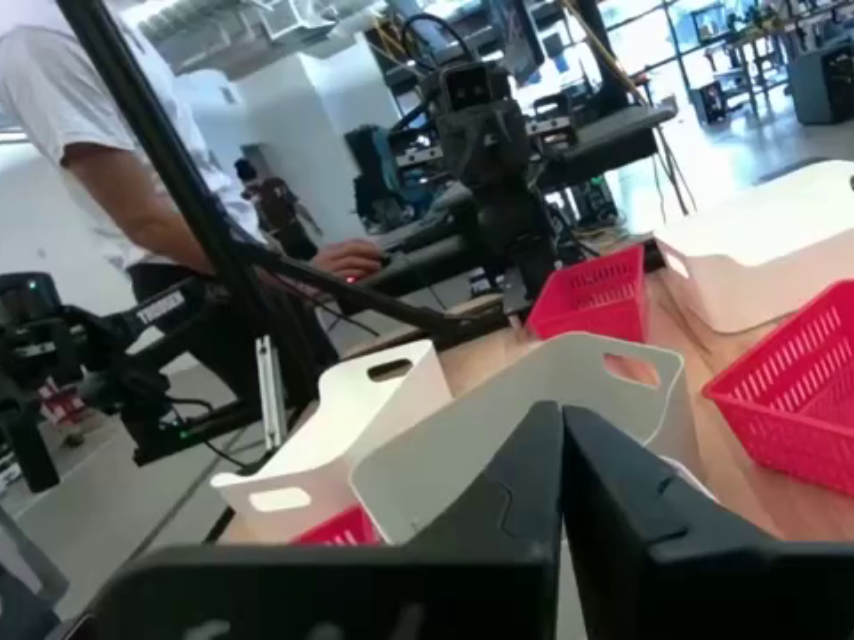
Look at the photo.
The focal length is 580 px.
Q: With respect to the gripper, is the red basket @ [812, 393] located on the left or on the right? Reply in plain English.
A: Going by the photo, right.
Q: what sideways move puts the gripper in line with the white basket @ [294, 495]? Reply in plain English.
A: Approximately 172 mm left.
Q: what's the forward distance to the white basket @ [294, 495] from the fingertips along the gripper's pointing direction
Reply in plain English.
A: The white basket @ [294, 495]: 257 mm.
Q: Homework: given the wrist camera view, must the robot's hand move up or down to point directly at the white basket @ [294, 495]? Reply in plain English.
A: In the picture, down.
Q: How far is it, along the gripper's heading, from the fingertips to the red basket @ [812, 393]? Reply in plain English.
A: Something like 253 mm.
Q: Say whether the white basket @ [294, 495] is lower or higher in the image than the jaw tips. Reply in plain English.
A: The white basket @ [294, 495] is lower in the image.
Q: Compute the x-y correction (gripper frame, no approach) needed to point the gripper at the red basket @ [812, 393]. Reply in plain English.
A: The gripper should go 193 mm right and 125 mm down.
